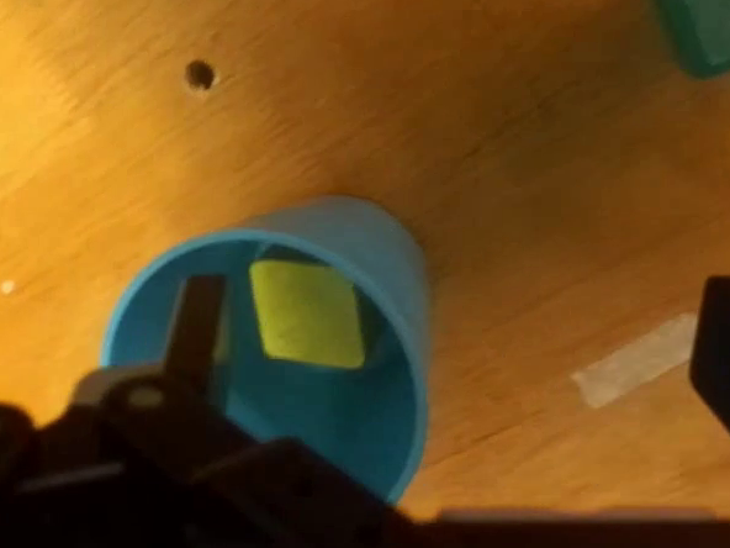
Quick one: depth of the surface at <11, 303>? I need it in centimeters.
30.4 cm
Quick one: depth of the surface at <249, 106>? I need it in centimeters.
26.7 cm
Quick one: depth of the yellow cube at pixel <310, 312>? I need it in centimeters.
26.2 cm
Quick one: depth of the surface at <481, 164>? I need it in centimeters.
25.8 cm
